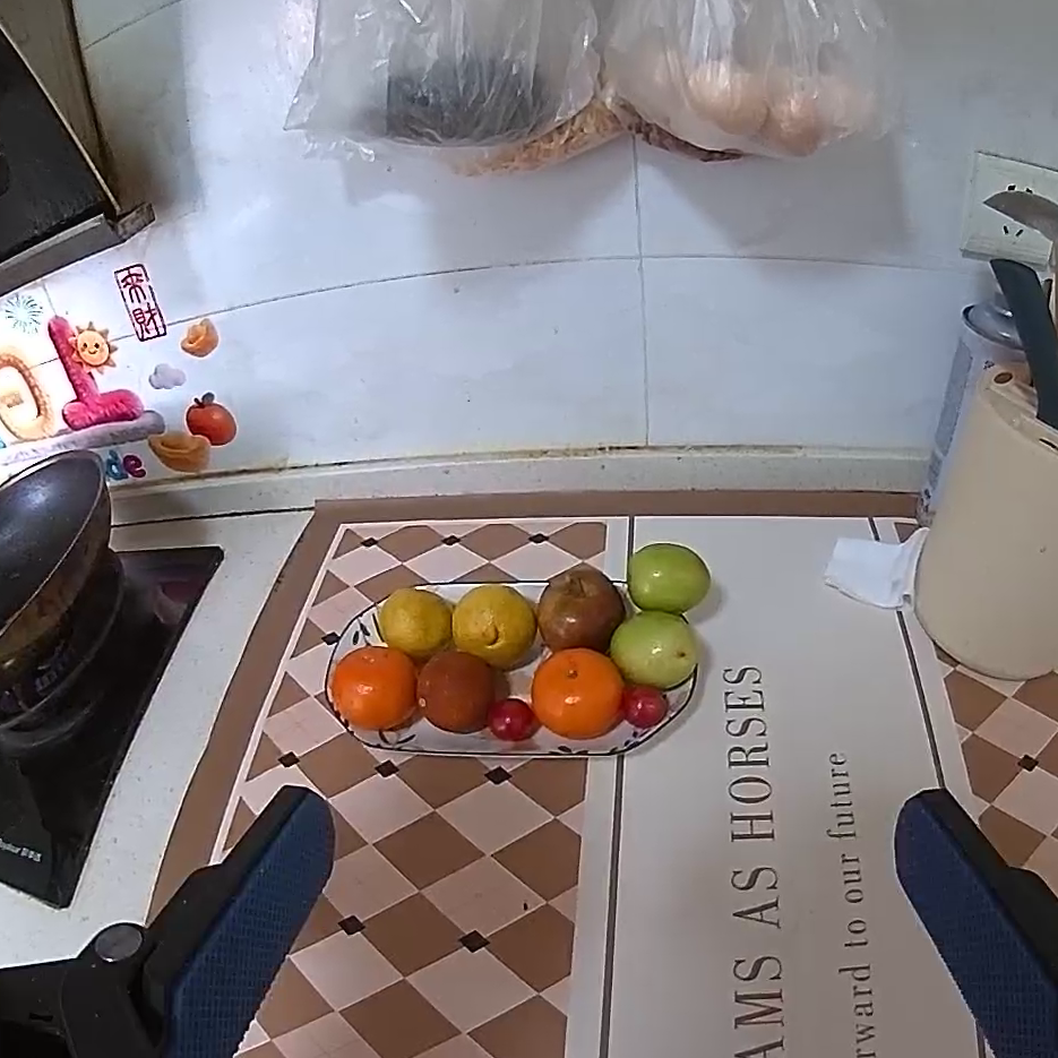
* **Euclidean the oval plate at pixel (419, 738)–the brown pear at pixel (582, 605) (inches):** 5.9
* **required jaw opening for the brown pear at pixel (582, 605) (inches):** 2.3
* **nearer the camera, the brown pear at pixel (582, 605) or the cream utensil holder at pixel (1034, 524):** cream utensil holder
